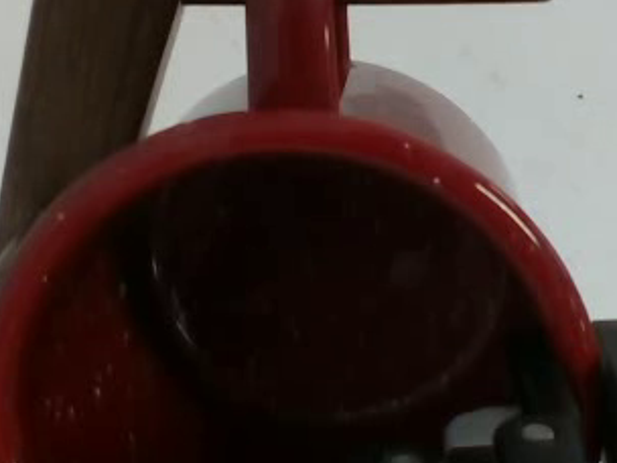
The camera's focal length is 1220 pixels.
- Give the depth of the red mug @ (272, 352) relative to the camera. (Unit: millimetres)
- Estimated at 250 millimetres.
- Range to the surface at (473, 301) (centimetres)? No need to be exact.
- Maybe 24 centimetres.
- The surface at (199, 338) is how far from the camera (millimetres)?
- It's roughly 246 millimetres from the lens.
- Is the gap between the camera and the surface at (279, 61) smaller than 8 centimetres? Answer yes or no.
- no
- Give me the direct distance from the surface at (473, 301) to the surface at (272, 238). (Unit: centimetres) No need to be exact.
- About 4 centimetres apart.
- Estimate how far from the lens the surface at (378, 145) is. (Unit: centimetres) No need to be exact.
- Around 17 centimetres.
